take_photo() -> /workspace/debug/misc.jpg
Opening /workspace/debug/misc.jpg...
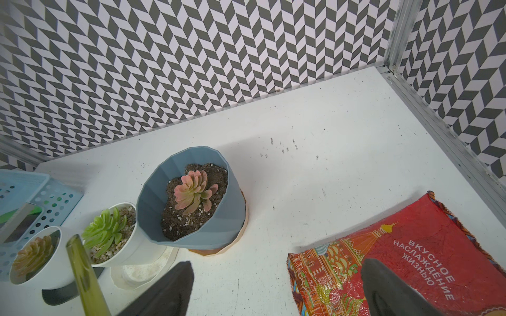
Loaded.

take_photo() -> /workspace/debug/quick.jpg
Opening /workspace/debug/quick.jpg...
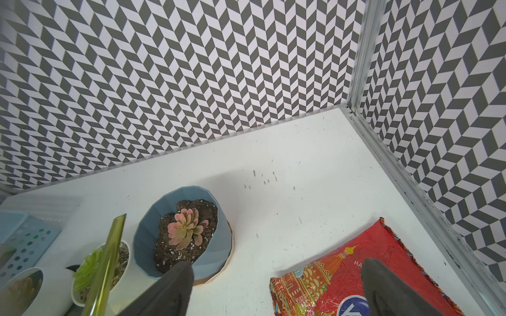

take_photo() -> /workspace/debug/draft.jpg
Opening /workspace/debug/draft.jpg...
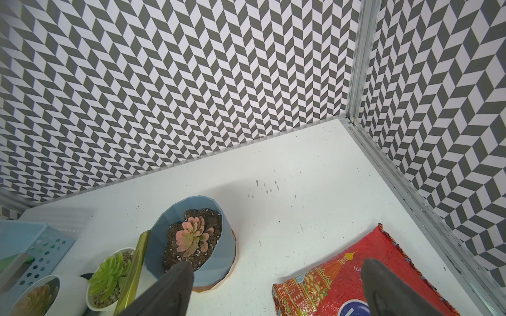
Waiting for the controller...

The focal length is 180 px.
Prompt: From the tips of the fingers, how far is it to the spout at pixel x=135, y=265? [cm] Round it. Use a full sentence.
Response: From the end effector fingertips to the spout at pixel x=135, y=265 it is 28 cm.

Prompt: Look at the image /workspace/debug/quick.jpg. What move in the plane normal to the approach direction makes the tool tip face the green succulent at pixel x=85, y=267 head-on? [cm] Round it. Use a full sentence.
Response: Getting the TCP in line with the green succulent at pixel x=85, y=267 takes 28 cm to the left and 16 cm down.

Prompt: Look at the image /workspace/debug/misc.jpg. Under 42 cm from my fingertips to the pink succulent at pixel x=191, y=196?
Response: Yes

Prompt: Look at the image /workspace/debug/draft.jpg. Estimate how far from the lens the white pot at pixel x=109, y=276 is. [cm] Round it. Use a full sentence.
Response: Looking through the camera, the white pot at pixel x=109, y=276 is about 29 cm away.

